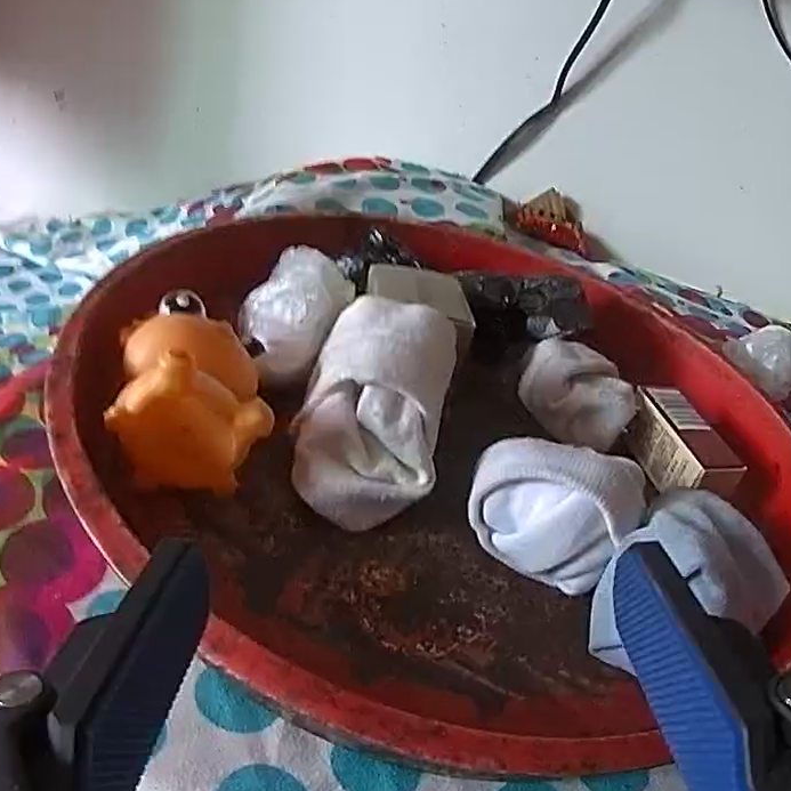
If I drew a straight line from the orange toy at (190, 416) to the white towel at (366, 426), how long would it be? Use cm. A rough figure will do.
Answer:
6 cm.
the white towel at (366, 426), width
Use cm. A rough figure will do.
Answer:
5 cm.
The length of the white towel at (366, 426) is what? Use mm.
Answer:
87 mm.
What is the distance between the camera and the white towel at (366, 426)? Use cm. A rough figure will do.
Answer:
24 cm.
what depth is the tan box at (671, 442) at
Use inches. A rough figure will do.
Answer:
12 in.
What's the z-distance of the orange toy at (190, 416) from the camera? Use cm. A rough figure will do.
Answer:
21 cm.
